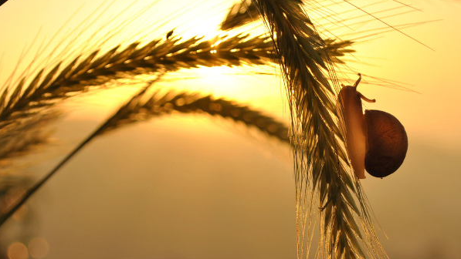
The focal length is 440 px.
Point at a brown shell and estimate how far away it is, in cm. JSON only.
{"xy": [384, 143], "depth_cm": 9.4}
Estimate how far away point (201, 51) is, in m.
0.110
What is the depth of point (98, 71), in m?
0.115
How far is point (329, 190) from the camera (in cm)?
8.5
